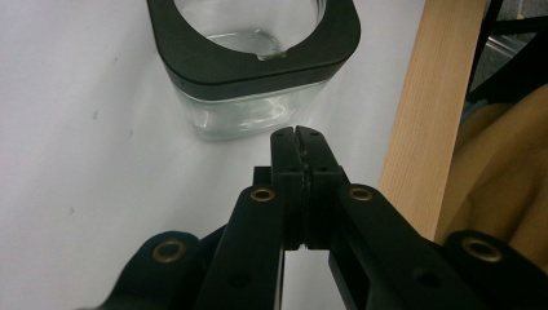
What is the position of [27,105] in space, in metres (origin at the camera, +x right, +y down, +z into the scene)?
(-0.136, -0.028, 0.153)

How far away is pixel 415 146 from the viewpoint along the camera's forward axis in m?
0.211

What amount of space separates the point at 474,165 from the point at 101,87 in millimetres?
273

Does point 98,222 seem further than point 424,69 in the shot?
No

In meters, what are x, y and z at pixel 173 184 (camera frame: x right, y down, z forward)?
(-0.057, 0.016, 0.160)

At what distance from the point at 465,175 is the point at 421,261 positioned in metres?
0.215

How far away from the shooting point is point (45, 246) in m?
0.142

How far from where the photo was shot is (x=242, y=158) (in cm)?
17.0

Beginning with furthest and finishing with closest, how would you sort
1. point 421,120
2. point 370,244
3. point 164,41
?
point 421,120
point 164,41
point 370,244

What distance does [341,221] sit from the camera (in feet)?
0.216

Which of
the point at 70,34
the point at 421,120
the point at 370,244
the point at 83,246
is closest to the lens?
the point at 370,244

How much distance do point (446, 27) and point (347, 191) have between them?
24.5 centimetres

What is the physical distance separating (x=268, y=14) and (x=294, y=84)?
0.370ft

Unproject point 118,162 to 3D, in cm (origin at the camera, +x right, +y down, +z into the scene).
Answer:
(-8.7, 0.4, 15.6)

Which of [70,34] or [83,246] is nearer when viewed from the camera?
[83,246]

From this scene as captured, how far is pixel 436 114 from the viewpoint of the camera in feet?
0.724

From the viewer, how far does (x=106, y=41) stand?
0.169 metres

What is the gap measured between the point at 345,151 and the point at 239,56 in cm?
11.1

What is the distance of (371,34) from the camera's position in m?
0.206

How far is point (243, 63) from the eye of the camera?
9.4cm

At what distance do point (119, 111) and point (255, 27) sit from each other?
10.2 centimetres

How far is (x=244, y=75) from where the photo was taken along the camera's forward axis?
0.304 feet

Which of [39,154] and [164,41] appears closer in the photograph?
[164,41]
